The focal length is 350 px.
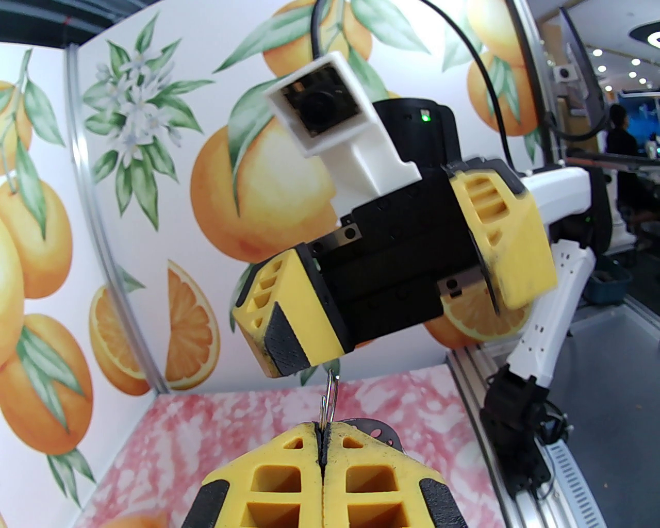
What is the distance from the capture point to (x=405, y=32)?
53.3cm

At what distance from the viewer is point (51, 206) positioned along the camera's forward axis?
544mm

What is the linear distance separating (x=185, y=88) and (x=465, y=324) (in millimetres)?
769

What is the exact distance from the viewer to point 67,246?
587mm

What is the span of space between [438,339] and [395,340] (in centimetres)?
9.5

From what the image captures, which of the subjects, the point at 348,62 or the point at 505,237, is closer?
the point at 505,237

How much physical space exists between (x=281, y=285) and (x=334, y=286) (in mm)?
53

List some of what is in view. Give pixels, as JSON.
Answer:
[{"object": "thin ring", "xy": [331, 397]}]

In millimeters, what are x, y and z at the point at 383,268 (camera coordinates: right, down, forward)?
(33, 2, 183)

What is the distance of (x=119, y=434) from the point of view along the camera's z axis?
0.604 metres

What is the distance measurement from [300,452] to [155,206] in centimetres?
71.3

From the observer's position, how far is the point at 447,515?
47mm

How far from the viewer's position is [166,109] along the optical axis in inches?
23.85

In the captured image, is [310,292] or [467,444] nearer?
[310,292]

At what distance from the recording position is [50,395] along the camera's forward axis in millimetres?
453

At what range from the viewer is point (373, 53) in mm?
553

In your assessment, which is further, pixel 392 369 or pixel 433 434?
pixel 392 369

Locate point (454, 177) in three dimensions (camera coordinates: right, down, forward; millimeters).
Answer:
(60, -40, 148)
